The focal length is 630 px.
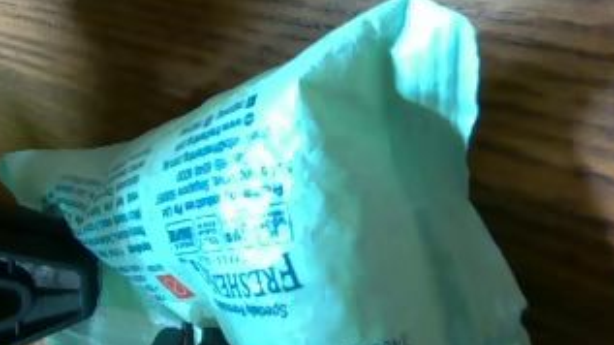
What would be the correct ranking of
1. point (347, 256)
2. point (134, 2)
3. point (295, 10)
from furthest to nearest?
point (134, 2) → point (295, 10) → point (347, 256)

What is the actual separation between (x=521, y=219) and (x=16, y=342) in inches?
3.94

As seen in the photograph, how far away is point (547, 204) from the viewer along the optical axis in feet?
0.271

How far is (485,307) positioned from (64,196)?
87 millimetres

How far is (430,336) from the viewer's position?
0.071 meters

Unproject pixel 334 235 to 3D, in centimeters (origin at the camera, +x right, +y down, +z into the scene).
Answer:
(0.2, 0.6, 6.8)

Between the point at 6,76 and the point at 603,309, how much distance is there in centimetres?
14.5

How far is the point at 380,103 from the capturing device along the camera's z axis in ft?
0.246

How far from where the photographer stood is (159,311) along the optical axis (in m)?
0.113

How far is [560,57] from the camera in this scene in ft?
0.250

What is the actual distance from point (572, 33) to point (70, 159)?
97mm

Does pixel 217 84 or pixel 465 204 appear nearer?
pixel 465 204

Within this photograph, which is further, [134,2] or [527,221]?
[134,2]

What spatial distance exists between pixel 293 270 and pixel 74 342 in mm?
87

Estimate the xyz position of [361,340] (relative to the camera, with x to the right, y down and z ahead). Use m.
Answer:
(0.005, 0.017, 0.069)

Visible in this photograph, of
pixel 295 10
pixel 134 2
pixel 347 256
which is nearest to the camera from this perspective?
pixel 347 256

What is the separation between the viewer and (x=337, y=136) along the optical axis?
0.070m

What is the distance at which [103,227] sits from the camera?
11.0 centimetres

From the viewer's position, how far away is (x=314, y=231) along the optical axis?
6.8cm

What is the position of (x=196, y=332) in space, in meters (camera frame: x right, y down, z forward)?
(-0.017, 0.024, 0.096)

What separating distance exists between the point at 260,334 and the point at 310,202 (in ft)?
0.056

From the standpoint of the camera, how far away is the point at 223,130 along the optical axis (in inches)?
3.04
